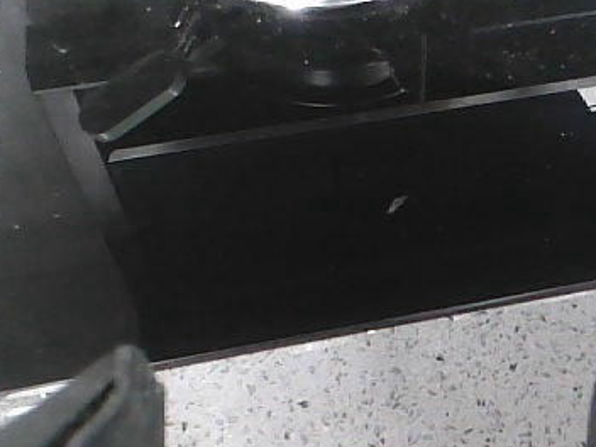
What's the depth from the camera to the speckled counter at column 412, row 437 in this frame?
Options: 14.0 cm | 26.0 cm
26.0 cm
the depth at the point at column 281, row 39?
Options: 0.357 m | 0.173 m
0.357 m
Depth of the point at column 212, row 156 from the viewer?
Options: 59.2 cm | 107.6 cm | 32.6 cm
32.6 cm
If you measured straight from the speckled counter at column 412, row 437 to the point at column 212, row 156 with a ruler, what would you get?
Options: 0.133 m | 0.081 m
0.133 m
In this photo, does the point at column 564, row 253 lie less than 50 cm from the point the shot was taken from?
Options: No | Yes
Yes
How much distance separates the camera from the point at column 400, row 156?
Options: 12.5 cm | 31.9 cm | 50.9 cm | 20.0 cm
31.9 cm
